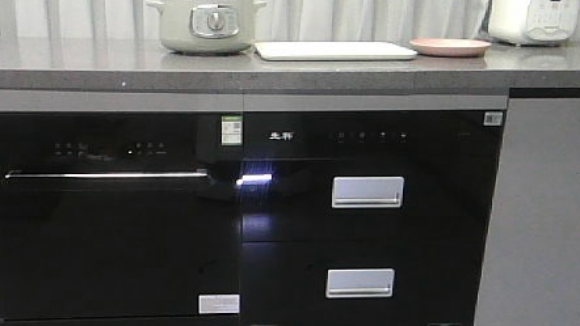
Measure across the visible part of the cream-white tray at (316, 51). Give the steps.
Actual span ≈ 39.5 cm
Endpoints: (255, 51), (416, 51)
Apparent span = 416 - 255 = 161 px
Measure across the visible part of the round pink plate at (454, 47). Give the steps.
Actual span ≈ 18.1 cm
Endpoints: (412, 47), (488, 47)
Apparent span = 488 - 412 = 76 px
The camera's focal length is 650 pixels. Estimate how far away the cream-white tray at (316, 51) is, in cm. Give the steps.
Distance = focal length * actual span / apparent span = 650 * 39.5 / 161 = 159.5 cm
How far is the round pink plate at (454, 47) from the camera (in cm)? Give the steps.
Distance = focal length * actual span / apparent span = 650 * 18.1 / 76 = 154.8 cm
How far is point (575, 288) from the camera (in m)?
1.64
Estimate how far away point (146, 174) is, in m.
1.45
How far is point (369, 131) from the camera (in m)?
1.46
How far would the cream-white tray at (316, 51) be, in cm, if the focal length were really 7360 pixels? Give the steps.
Distance = focal length * actual span / apparent span = 7360 * 39.5 / 161 = 1805.7 cm
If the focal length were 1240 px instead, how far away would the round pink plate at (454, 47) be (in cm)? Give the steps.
Distance = focal length * actual span / apparent span = 1240 * 18.1 / 76 = 295.3 cm
